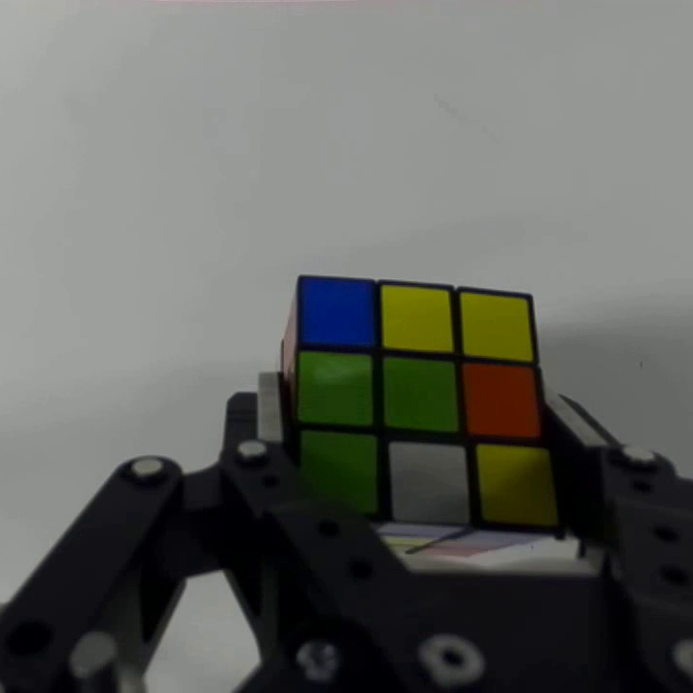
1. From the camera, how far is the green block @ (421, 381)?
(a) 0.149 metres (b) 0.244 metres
(a) 0.149 metres
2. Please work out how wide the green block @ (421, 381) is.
0.017 metres.
